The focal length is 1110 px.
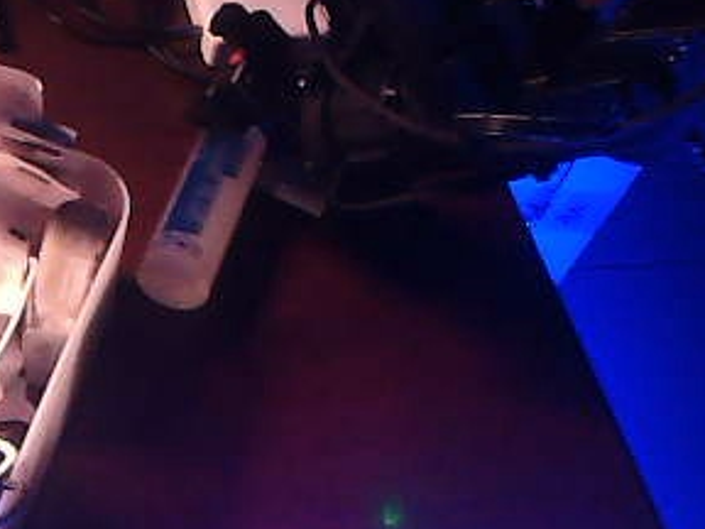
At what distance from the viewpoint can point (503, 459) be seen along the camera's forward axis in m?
0.574

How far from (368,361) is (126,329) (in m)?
0.127

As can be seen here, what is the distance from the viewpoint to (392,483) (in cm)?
55.1

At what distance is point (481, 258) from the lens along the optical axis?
647 mm

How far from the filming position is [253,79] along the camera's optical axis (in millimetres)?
515

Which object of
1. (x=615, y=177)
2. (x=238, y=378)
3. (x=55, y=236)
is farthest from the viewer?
(x=615, y=177)

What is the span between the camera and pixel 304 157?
53.4 centimetres

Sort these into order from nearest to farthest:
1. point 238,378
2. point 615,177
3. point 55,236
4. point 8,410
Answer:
point 8,410, point 55,236, point 238,378, point 615,177

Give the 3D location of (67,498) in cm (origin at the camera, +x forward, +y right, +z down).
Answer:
(50.1, -13.0, 10.7)

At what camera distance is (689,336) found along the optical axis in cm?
164.4

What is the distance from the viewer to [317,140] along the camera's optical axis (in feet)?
1.726

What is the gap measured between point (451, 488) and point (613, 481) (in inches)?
3.35

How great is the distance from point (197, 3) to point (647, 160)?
344 millimetres

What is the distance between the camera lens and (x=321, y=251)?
62.0 centimetres

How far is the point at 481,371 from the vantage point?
60.2 centimetres

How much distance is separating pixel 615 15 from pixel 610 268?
129.4cm

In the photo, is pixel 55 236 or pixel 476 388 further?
pixel 476 388

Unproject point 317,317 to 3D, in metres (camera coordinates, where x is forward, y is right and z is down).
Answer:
(0.595, -0.019, 0.028)

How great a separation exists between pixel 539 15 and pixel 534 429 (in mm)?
236

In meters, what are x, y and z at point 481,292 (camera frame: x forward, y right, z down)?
(0.632, 0.070, 0.015)

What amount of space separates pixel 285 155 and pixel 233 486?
0.177m

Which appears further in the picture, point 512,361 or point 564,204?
point 564,204

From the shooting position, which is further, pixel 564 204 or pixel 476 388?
pixel 564 204
